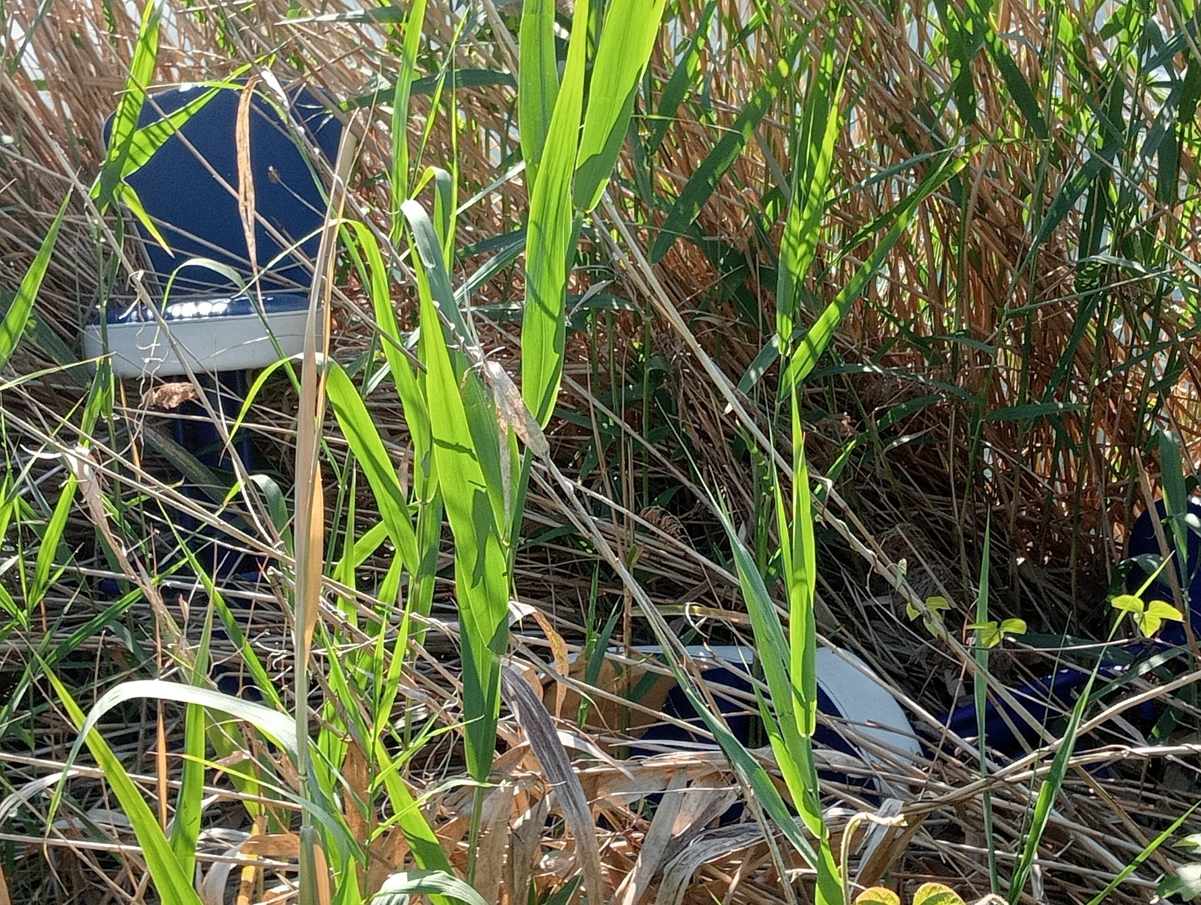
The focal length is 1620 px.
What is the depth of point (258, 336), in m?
2.178
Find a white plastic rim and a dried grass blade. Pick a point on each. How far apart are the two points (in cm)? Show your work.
White plastic rim: pixel (841, 693), depth ≈ 185.2 cm
Dried grass blade: pixel (556, 775), depth ≈ 131.5 cm
Offset in the image plane ≈ 31.1 cm
Depth offset = 185.2 - 131.5 = 53.7 cm
Straight-line distance = √(offset in the image plane² + depth offset²) = √(31.1² + 53.7²) = 62.1 cm
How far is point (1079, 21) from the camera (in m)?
1.943
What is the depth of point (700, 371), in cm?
217.1
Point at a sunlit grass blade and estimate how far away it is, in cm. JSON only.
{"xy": [466, 509], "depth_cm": 125.8}
